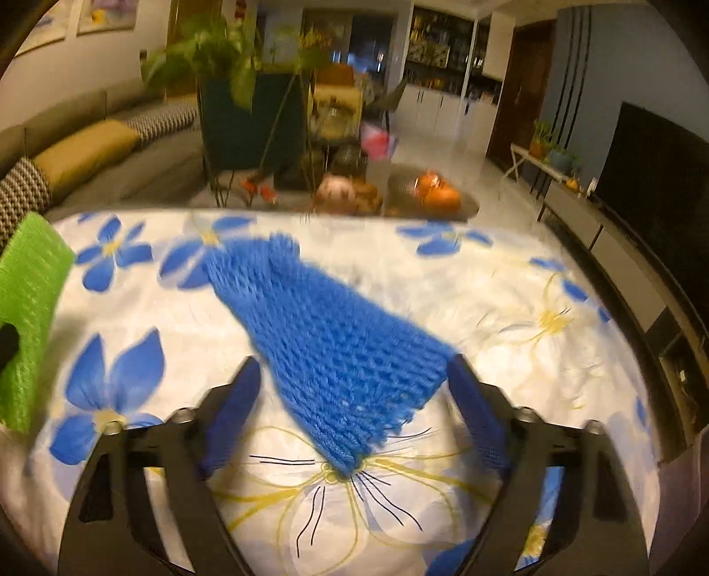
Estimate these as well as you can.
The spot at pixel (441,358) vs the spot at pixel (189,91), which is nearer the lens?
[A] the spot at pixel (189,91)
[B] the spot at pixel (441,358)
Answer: B
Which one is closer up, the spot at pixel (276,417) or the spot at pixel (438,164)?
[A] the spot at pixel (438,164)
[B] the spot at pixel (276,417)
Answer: B
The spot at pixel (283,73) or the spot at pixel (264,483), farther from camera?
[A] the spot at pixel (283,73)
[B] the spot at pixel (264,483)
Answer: A
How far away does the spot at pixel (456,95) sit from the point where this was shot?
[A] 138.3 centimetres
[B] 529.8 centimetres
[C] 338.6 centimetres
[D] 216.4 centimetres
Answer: C
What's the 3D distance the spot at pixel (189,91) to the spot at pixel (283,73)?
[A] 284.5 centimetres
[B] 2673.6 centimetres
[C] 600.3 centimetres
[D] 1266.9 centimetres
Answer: A
